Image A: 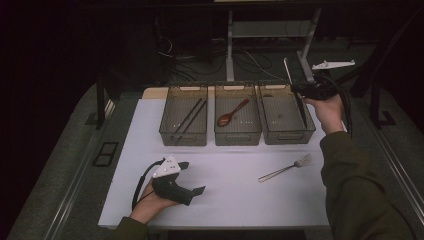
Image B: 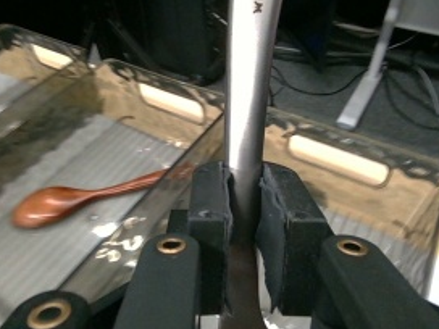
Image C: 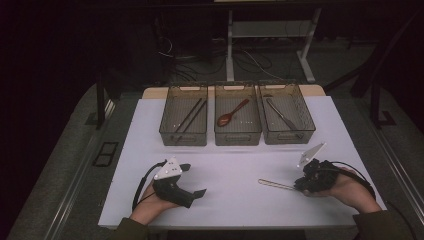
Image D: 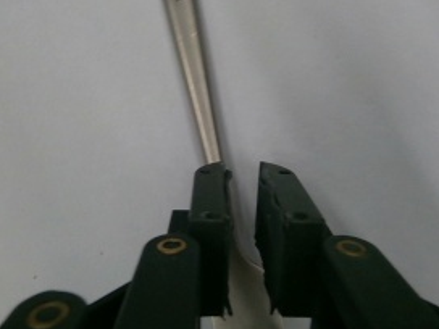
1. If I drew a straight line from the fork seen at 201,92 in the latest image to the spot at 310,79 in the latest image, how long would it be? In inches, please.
About 1.5 inches, straight-line.
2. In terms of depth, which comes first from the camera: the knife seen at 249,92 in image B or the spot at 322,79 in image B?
That would be the knife seen at 249,92 in image B.
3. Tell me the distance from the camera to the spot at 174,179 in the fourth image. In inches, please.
4.8 inches, roughly.
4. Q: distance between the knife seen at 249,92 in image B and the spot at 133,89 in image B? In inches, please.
Around 12.1 inches, point to point.
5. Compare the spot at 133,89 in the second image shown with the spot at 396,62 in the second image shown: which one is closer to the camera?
The spot at 133,89 in the second image shown is nearer the lens.
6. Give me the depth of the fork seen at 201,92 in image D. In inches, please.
The fork seen at 201,92 in image D sits about 4.9 inches away.
